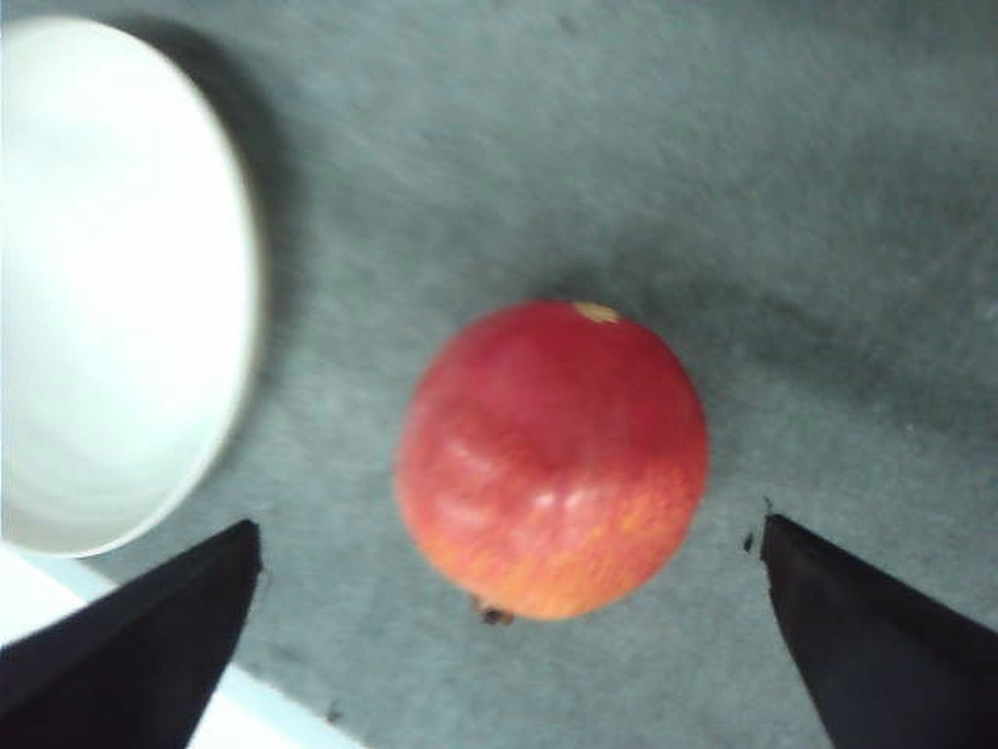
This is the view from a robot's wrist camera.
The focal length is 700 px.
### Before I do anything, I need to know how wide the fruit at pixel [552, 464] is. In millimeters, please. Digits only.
76

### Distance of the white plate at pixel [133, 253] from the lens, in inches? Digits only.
10.7

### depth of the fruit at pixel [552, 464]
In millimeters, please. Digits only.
147

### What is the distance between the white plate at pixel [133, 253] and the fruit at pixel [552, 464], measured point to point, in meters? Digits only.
0.210

